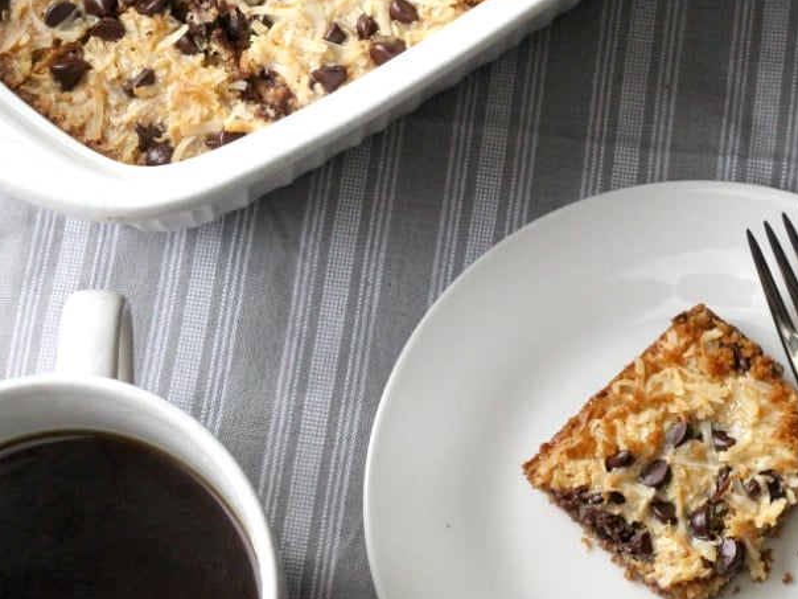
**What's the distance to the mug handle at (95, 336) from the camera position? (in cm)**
53.2 centimetres

